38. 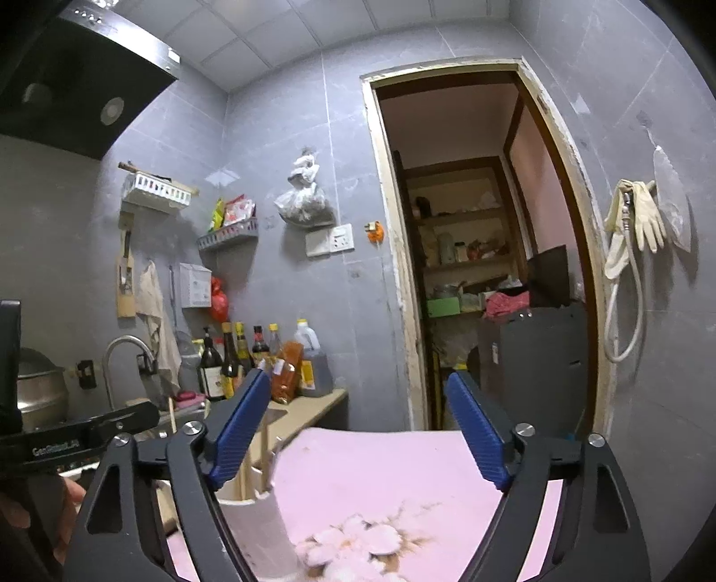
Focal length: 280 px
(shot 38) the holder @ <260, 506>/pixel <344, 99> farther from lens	Pixel <344, 99>
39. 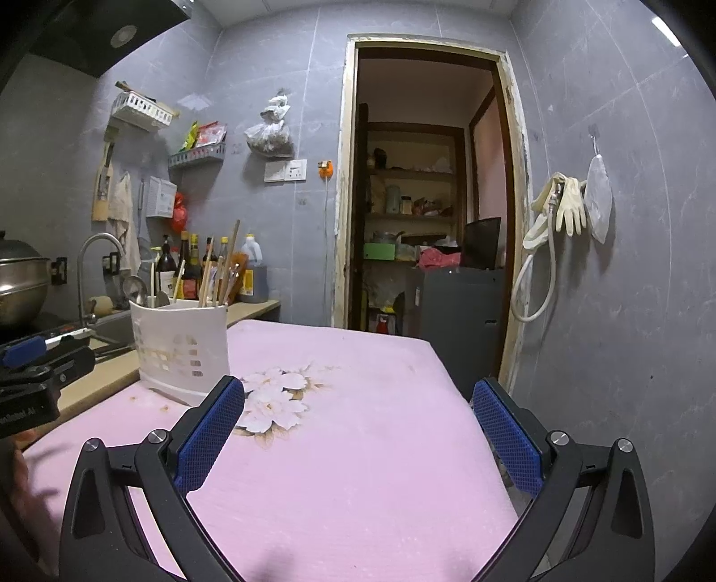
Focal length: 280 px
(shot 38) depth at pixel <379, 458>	40.6 centimetres
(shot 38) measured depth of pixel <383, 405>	86.1 centimetres
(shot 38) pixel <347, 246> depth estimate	89.8 centimetres
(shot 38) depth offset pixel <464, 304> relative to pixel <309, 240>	97.8 centimetres
